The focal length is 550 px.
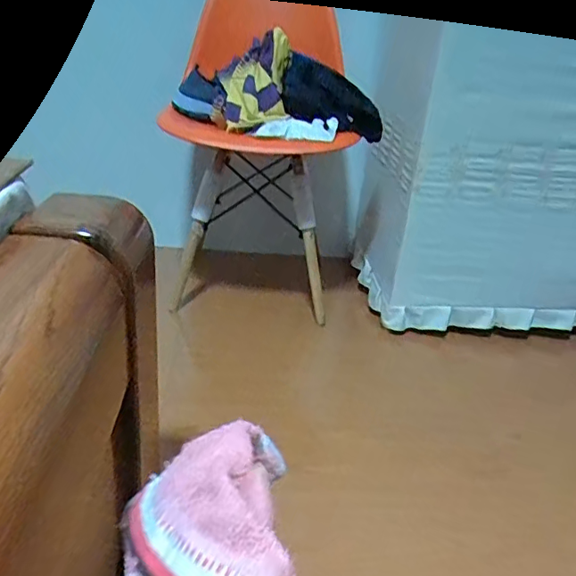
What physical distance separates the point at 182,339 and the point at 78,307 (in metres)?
0.939

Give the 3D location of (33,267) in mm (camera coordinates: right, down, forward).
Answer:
(-203, -17, 435)

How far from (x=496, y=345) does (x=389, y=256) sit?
14.40 inches

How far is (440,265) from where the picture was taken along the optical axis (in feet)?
4.376

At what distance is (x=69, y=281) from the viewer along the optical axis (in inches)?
16.97

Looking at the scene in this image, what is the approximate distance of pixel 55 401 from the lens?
1.086 feet

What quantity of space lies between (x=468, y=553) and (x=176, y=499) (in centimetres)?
68.1

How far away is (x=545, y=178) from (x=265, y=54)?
681mm

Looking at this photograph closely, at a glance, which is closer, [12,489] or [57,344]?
[12,489]

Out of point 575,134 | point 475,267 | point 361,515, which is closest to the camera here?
point 361,515

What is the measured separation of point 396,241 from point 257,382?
1.821ft

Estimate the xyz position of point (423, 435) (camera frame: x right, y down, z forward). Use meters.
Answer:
(0.241, 0.262, 0.971)

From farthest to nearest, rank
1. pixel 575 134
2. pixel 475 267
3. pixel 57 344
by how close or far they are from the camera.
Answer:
pixel 475 267
pixel 575 134
pixel 57 344

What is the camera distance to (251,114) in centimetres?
121.4

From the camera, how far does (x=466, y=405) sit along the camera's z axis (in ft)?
3.435

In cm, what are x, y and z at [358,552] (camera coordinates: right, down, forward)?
(9.8, 36.7, 75.9)

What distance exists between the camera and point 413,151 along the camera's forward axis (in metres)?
1.278

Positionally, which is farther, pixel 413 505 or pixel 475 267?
pixel 475 267

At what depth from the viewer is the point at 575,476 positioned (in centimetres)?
92.3

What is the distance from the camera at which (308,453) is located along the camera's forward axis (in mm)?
931

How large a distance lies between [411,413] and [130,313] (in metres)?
0.663

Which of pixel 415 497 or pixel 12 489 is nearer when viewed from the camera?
pixel 12 489

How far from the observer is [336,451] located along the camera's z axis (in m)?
0.955
